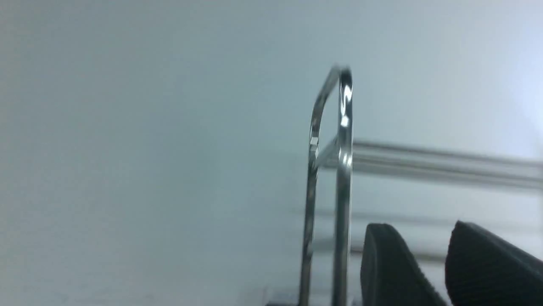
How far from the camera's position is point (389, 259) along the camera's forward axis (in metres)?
0.10

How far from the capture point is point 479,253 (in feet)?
0.32

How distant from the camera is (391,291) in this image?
0.09 meters

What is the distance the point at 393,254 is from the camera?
0.329 feet

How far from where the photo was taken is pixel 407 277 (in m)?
0.09

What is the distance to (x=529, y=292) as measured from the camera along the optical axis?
8.5cm
